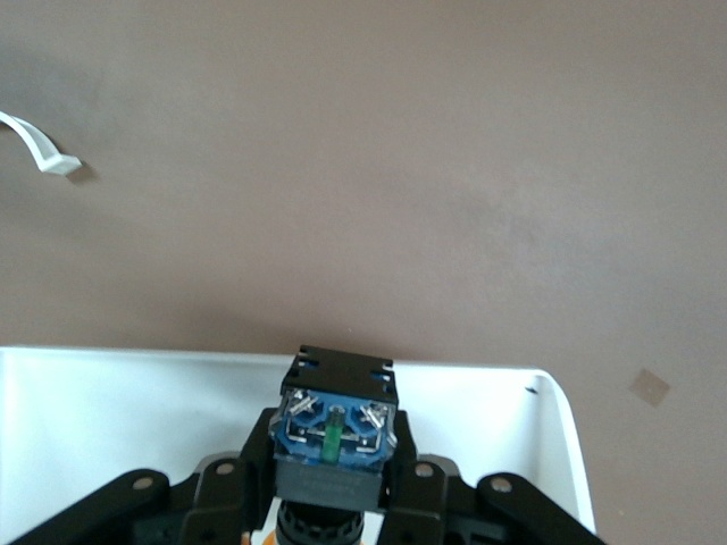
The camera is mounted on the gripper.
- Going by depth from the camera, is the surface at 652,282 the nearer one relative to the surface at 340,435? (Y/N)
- N
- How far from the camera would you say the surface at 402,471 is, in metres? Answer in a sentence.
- The depth is 0.116 m.
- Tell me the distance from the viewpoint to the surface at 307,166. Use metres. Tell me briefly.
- Depth: 0.409 m.
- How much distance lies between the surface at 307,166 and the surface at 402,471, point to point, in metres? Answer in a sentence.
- It comes to 0.336 m.
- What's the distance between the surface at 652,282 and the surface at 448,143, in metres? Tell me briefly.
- Best guess: 0.221 m.
